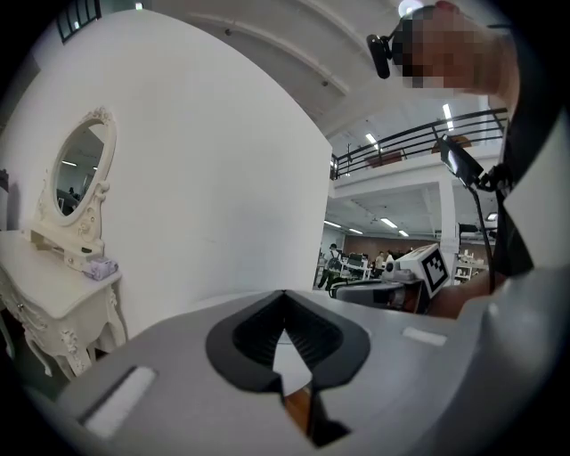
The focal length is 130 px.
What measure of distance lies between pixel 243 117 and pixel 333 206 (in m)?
4.014

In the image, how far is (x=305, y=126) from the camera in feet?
3.172

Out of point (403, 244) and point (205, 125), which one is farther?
point (403, 244)

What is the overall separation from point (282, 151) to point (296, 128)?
0.282m

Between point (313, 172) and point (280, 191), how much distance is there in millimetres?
356

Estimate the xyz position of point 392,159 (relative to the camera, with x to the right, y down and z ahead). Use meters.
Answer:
(2.334, -1.468, 2.262)

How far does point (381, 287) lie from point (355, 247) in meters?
6.988

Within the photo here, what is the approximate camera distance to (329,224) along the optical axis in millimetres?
5685

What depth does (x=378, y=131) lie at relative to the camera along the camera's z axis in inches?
169.61

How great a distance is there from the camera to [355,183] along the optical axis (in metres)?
2.842

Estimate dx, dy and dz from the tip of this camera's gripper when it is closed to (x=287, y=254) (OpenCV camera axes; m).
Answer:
(0.013, 0.126, 0.784)

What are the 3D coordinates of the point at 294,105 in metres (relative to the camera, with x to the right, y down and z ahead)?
(0.087, -1.043, 0.912)

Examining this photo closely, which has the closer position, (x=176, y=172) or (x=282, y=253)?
(x=176, y=172)

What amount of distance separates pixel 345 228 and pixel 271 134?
17.812ft

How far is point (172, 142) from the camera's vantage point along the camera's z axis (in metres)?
0.520

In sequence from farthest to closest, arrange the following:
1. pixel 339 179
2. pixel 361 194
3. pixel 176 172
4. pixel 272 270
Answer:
pixel 339 179 > pixel 361 194 > pixel 272 270 > pixel 176 172

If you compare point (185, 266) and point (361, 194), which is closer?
point (185, 266)

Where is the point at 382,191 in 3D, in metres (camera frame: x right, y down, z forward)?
(2.010, -0.751, 2.346)

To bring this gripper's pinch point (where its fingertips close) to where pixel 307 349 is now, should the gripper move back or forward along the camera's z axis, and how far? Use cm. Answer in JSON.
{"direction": "back", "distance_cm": 3.9}

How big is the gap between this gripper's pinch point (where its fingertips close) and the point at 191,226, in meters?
0.686

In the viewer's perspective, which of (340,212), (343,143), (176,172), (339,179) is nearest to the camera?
(176,172)

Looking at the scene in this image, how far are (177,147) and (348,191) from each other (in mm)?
3284

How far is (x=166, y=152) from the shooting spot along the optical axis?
512 millimetres

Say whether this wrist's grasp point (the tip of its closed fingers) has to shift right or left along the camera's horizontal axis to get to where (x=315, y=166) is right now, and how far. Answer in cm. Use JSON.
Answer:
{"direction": "right", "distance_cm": 24.8}

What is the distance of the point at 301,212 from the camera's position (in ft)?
3.113

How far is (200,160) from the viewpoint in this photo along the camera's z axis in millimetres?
609
